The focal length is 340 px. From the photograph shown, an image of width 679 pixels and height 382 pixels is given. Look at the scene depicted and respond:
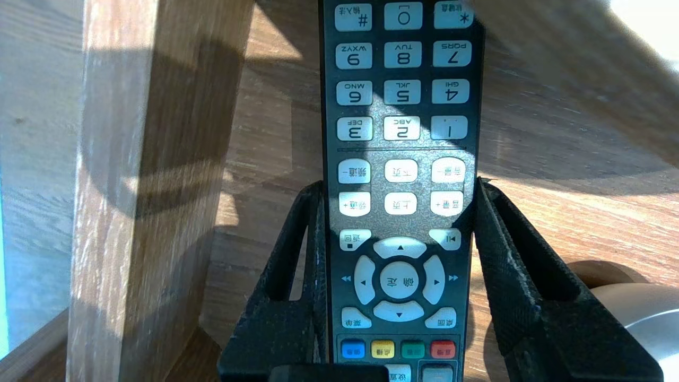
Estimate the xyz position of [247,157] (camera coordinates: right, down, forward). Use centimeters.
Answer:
(-3.6, -1.4, 13.5)

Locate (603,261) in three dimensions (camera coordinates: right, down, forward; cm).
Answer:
(11.1, 2.9, 14.5)

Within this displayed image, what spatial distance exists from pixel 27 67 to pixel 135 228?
0.66m

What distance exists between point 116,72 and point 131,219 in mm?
30

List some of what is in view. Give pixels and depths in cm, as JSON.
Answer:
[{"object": "black remote control", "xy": [402, 105], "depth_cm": 10.1}, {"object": "wooden shelf", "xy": [557, 174], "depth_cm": 13.5}]

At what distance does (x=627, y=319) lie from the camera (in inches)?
4.45

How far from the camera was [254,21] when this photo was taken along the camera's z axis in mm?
121

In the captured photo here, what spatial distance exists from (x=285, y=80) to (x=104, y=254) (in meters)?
0.08

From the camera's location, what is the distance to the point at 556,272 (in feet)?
0.27

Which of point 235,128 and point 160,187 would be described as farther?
point 235,128

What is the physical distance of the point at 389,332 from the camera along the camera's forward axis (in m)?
0.12

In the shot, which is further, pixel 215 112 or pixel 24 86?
pixel 24 86

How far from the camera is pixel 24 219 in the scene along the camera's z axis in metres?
0.62

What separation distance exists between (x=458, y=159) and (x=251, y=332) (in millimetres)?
74

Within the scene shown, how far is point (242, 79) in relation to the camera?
0.13 metres

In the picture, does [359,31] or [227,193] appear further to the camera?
[227,193]

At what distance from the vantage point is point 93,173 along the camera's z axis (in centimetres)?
7.1

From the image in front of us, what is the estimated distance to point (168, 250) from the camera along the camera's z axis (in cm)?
9.9
